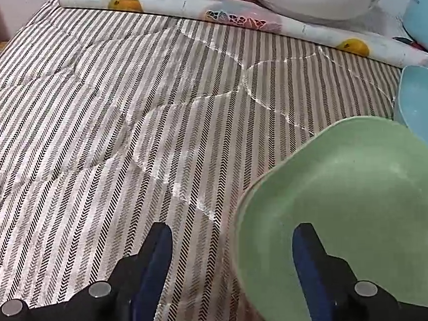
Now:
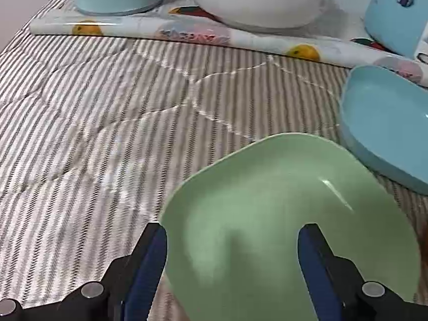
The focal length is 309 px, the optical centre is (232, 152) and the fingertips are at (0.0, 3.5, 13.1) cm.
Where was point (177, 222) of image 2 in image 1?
[245, 215]
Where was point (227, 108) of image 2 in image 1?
[283, 98]
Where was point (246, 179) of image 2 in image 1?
[320, 169]
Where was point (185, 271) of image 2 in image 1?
[253, 264]
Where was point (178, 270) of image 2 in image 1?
[246, 263]
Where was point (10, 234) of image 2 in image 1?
[40, 229]
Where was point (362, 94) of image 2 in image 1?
[411, 94]
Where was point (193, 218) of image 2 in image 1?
[264, 211]
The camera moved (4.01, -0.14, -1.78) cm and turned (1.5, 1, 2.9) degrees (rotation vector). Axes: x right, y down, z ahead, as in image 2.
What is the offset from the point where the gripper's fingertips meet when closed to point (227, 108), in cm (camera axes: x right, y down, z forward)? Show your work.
Same point in image 1: (283, 98)
Lens distortion: small
With the camera's turn undone = (283, 98) rotated by (-1.5, -1, -2.9) degrees = (275, 104)
Shift in x = 275 - 227 = 48 px
Pixels from centre = 275 - 232 = 43 px
Depth = (focal length × move right - pixels from centre × move ahead) / shift = (309 × 4.01 - 43 × (-1.78)) / 48 = (1239.09 - (-76.54)) / 48 = 1315.63 / 48 = 27.4 cm
Right of the camera = (x - centre x) × depth / focal length = (227 - 232) × 27.4 / 309 = -0.4 cm
Down from the camera = (y - centre y) × depth / focal length = (108 - 152) × 27.4 / 309 = -3.9 cm
Offset = (right, down, depth) - fingertips = (-0.4, -3.9, 27.4) - (0.0, 3.5, 13.1) = (-0.4, -7.4, 14.3) cm
Between the fingers? no
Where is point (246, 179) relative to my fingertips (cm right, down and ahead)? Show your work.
Same point in image 1: (320, 169)
Lens distortion: small
With the camera's turn undone = (320, 169) rotated by (-1.5, -1, -2.9) degrees = (315, 173)
Shift in x = 315 - 246 = 69 px
Pixels from centre = 315 - 232 = 83 px
Depth = (focal length × move right - pixels from centre × move ahead) / shift = (309 × 4.01 - 83 × (-1.78)) / 69 = (1239.09 - (-147.74)) / 69 = 1386.83 / 69 = 20.1 cm
Right of the camera = (x - centre x) × depth / focal length = (246 - 232) × 20.1 / 309 = 0.9 cm
Down from the camera = (y - centre y) × depth / focal length = (179 - 152) × 20.1 / 309 = 1.8 cm
Offset = (right, down, depth) - fingertips = (0.9, 1.8, 20.1) - (0.0, 3.5, 13.1) = (0.9, -1.7, 7.0) cm
Between the fingers? no
